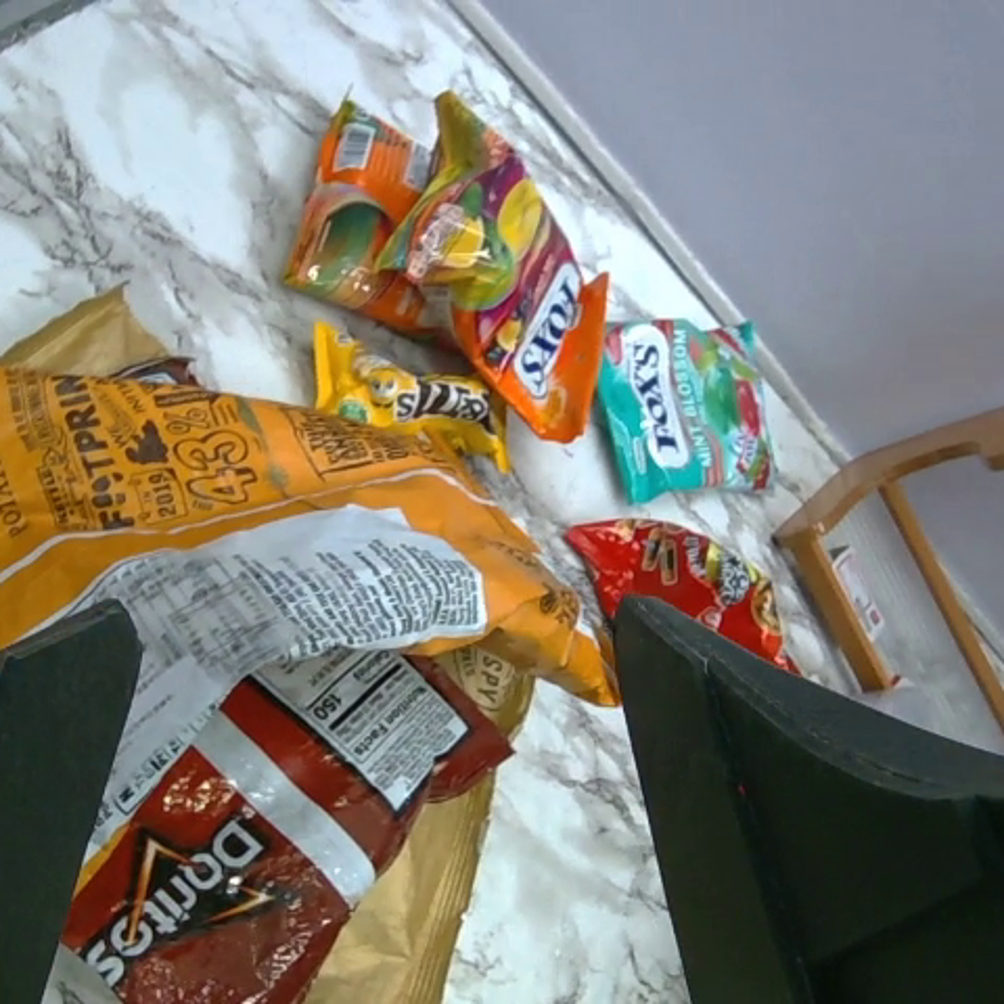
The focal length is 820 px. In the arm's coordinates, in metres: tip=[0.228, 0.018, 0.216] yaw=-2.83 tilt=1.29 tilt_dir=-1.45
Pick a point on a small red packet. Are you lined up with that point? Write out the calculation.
Small red packet: at (668, 563)
Spot straight below the gripper: (236, 669)
Offset right in the image: about 0.291 m
Offset up in the image: about 0.100 m
Image right, in the arm's axes = (cos(yaw), sin(yaw)) = (cos(-2.83), sin(-2.83)) = (-0.952, -0.307)
Image up, in the arm's axes = (-sin(yaw), cos(yaw)) = (0.307, -0.952)
Move = offset right * image right + offset up * image up = 0.291 * (-0.952, -0.307) + 0.100 * (0.307, -0.952) = (-0.246, -0.185) m
New position = tip + move = (0.228, 0.018) + (-0.246, -0.185) = (-0.018, -0.167) m
Length of the move = sqrt((-0.246)^2 + (-0.185)^2) = 0.308 m
Lined up (within 0.02 m)? 0.308 >= 0.02, so no
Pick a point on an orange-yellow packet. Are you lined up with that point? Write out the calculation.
Orange-yellow packet: at (371, 178)
Spot straight below the gripper: (236, 669)
Offset right in the image: about 0.098 m
Offset up in the image: about 0.286 m
Image right, in the arm's axes = (cos(yaw), sin(yaw)) = (cos(-2.83), sin(-2.83)) = (-0.952, -0.307)
Image up, in the arm's axes = (-sin(yaw), cos(yaw)) = (0.307, -0.952)
Move = offset right * image right + offset up * image up = 0.098 * (-0.952, -0.307) + 0.286 * (0.307, -0.952) = (-0.005, -0.302) m
New position = tip + move = (0.228, 0.018) + (-0.005, -0.302) = (0.223, -0.284) m
Length of the move = sqrt((-0.005)^2 + (-0.302)^2) = 0.302 m
Lined up (within 0.02 m)? 0.302 >= 0.02, so no
